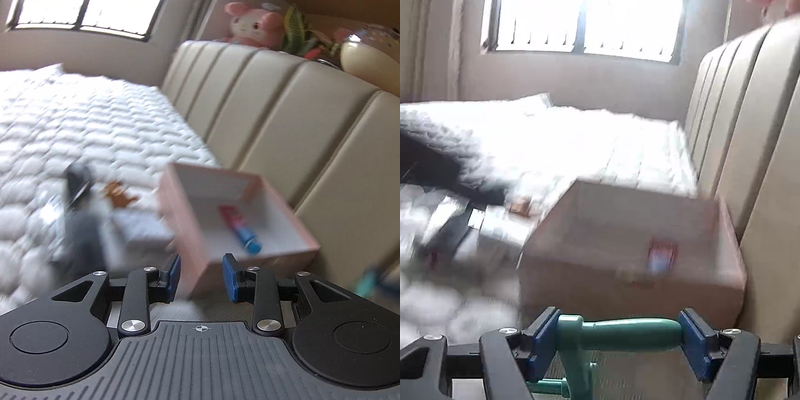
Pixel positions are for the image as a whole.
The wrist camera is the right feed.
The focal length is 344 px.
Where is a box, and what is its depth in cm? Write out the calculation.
Position in the image: (567, 272)
Opposite edges: (522, 247), (741, 258)
Span in the image = sqrt((741 - 522)^2 + (258 - 247)^2) = 219 px
Real span ≈ 20.1 cm
Distance from the camera = focal length * real span / span in the image = 344 * 20.1 / 219 = 31.6 cm
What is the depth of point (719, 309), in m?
0.29
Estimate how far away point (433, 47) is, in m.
1.99
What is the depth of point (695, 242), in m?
0.47
